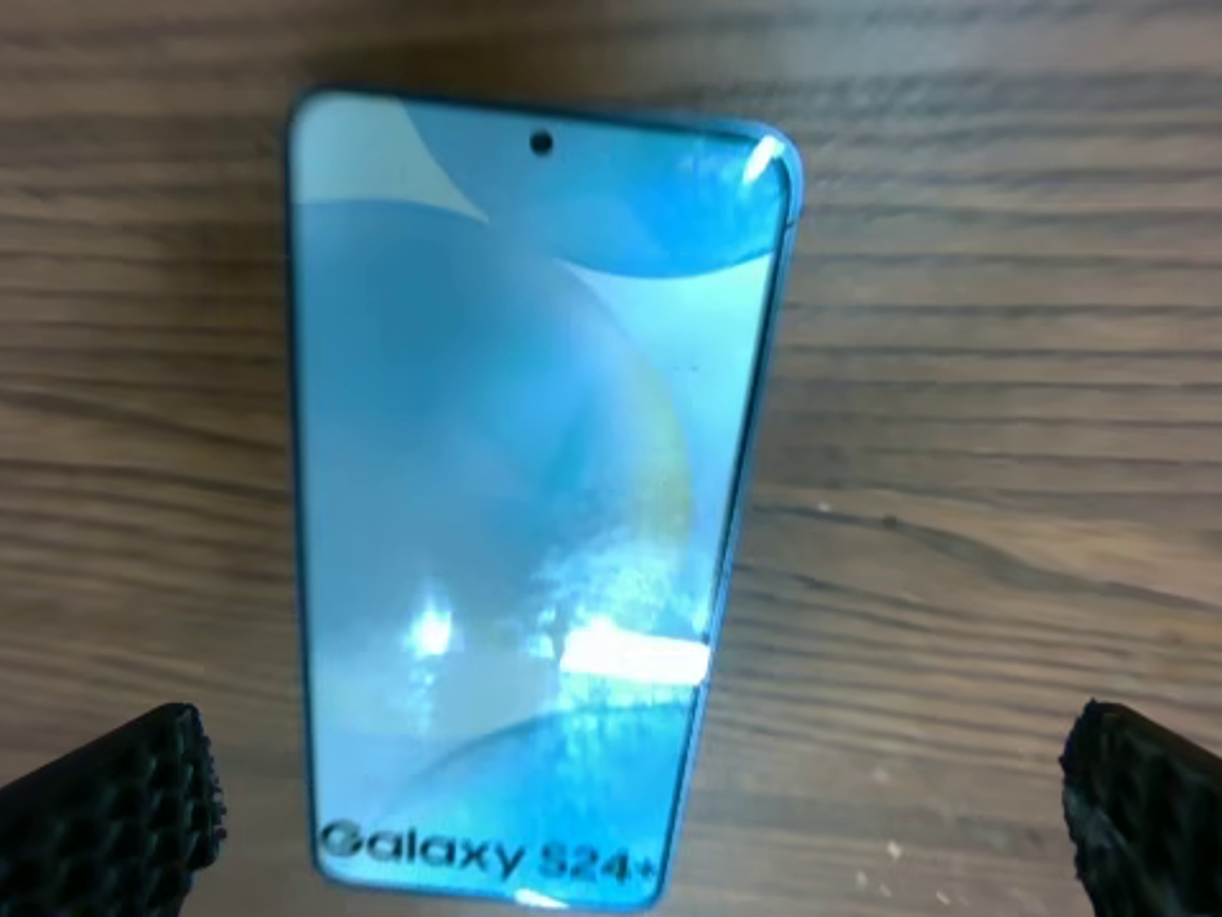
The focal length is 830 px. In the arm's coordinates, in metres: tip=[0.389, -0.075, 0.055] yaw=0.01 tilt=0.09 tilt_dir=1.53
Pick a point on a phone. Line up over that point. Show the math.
Phone: at (540, 250)
Spot straight below the gripper: (606, 554)
Offset right in the image ≈ -0.010 m
Offset up in the image ≈ 0.051 m
Image right, in the arm's axes = (cos(yaw), sin(yaw)) = (cos(0.01), sin(0.01)) = (1.000, 0.010)
Image up, in the arm's axes = (-sin(yaw), cos(yaw)) = (-0.010, 1.000)
Move = offset right · image right + offset up · image up = -0.010 · (1.000, 0.010) + 0.051 · (-0.010, 1.000) = (-0.011, 0.051) m
Target = tip + move = (0.389, -0.075) + (-0.011, 0.051) = (0.378, -0.024) m
Distance to move = √((-0.011)² + 0.051²) = 0.052 m
Lined up before the move (within 0.02 m)? 0.052 ≥ 0.02, so no
